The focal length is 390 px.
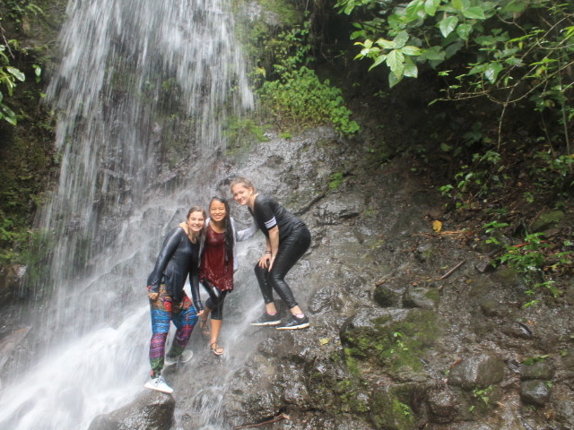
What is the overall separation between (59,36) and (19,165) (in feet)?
8.04

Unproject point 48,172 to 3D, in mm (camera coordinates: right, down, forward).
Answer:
(-3770, -676, 6260)

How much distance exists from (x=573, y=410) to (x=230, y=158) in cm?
578

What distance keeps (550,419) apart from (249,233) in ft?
9.77

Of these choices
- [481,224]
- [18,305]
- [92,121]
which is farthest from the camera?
[92,121]

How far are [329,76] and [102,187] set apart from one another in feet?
15.4

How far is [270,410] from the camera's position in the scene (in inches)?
140

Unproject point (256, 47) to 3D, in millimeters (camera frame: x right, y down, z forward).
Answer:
(-601, -3388, 7846)

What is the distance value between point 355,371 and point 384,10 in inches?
187

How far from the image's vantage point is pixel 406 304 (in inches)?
160

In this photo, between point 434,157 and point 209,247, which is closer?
point 209,247

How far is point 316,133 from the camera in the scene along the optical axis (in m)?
7.05

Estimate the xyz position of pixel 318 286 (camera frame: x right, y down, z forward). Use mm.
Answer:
(397, 884, 4812)

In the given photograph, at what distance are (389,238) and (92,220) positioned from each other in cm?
466

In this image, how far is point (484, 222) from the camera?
181 inches

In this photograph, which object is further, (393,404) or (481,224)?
(481,224)

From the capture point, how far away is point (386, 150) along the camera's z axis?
21.4ft

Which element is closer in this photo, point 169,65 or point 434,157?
point 434,157

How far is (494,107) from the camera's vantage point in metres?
5.31

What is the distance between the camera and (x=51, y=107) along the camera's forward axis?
6.50 meters

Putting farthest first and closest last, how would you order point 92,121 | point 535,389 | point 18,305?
point 92,121, point 18,305, point 535,389

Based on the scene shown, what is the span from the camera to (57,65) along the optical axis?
6625mm

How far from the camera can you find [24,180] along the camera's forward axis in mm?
6011
